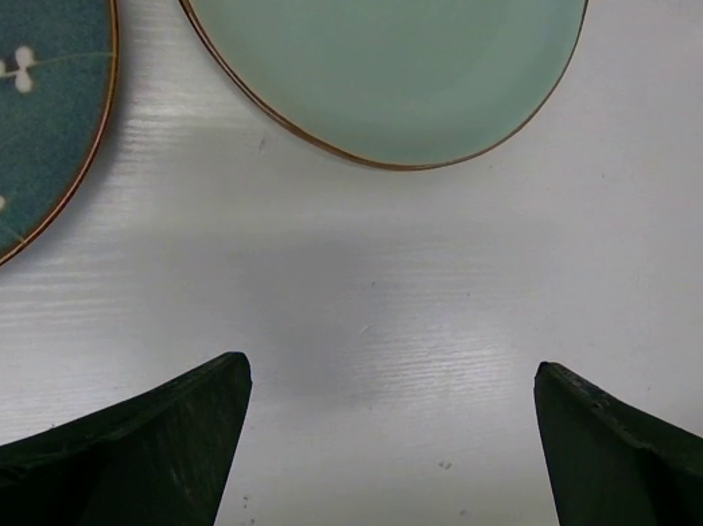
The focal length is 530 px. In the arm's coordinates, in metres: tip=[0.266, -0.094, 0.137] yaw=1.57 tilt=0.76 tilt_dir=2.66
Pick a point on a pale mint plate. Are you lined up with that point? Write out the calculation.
Pale mint plate: pixel (397, 63)
Going straight down, the gripper lands at: (297, 289)
Offset right in the image ≈ 0.047 m
Offset up in the image ≈ 0.105 m
Image right, in the arm's axes = (cos(yaw), sin(yaw)) = (cos(1.57), sin(1.57)) = (0.001, 1.000)
Image up, in the arm's axes = (-sin(yaw), cos(yaw)) = (-1.000, 0.001)
Move = offset right × image right + offset up × image up = 0.047 × (0.001, 1.000) + 0.105 × (-1.000, 0.001) = (-0.105, 0.047) m
Goal = tip + move = (0.266, -0.094) + (-0.105, 0.047) = (0.161, -0.047) m
Length of the move = √((-0.105)² + 0.047²) = 0.115 m
Lined up (within 0.02 m)? 0.115 ≥ 0.02, so no
